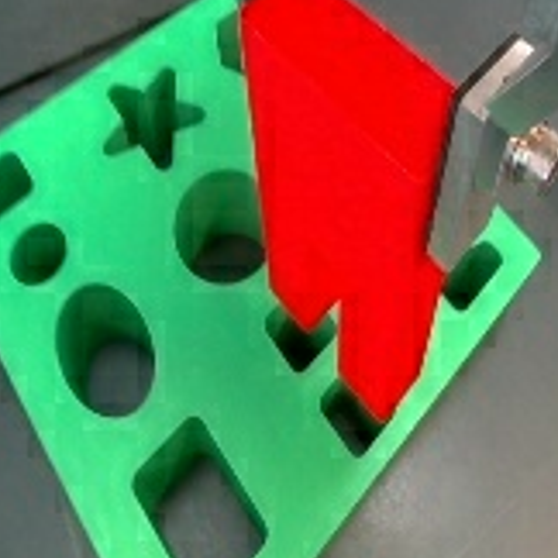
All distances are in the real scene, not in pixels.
Query: Measure how far point (477, 435) and point (373, 1) are from each other.
Result: ~263 mm
Query: Report the depth value at point (477, 435).
Result: Estimated at 293 mm.
Query: whether point (373, 1) is farther from the viewer than point (139, 428)
(yes/no)
Result: yes
Query: Using depth, how far is point (256, 377) from point (115, 156)?
Result: Approximately 121 mm.
Query: How far off is point (139, 428) from point (43, 535)?
Result: Approximately 76 mm.
Query: Estimate the camera's range to point (115, 156).
Result: That's 294 mm.
Query: Work out how far point (43, 535) is from the camera's viewpoint.
Result: Roughly 274 mm.
Query: I'd like the distance from the camera to point (256, 377).
Result: It's 251 mm away.
